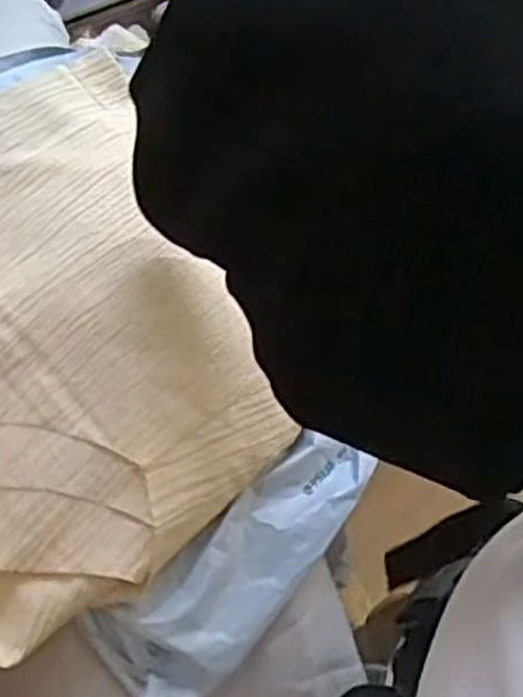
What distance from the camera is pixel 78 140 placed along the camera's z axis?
550 millimetres

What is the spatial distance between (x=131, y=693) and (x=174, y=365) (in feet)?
0.58

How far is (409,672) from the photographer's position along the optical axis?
0.44 metres

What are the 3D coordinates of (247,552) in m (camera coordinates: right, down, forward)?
(-0.011, 0.116, 0.503)

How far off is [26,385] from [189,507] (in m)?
0.12

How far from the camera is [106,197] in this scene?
0.53 m

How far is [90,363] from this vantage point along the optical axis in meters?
0.48

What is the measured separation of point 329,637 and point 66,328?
24.5 cm

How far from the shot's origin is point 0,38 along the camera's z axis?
0.57 metres

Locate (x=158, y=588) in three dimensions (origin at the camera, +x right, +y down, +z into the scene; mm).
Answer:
(-60, 130, 476)

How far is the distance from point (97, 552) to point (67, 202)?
221 mm

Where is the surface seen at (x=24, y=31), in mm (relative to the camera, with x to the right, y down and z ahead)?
(-196, -259, 594)

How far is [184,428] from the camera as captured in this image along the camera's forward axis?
19.14 inches

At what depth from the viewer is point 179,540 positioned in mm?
473

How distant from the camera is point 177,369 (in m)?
0.50

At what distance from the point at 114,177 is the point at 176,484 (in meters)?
0.21

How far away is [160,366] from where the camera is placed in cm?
49.1
